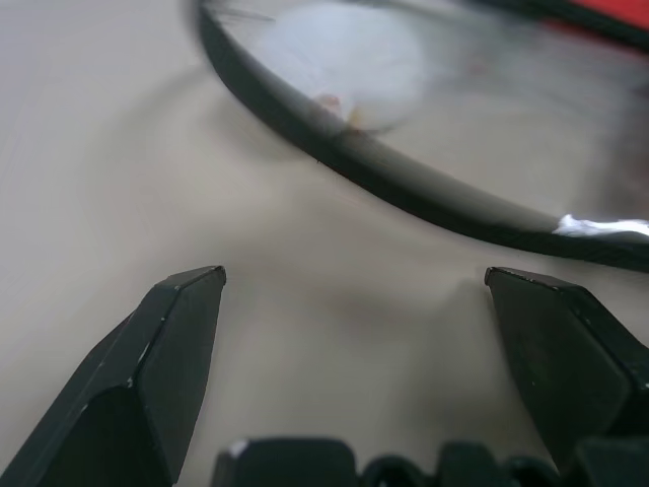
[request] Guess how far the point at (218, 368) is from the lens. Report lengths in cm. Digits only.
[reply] 9.6
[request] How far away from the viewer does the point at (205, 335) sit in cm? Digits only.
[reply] 8.3
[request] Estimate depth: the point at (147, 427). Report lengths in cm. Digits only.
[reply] 6.0
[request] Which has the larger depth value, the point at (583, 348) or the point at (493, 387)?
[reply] point at (493, 387)
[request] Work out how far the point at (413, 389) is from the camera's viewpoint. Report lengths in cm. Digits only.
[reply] 9.2
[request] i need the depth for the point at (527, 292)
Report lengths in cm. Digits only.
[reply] 8.2
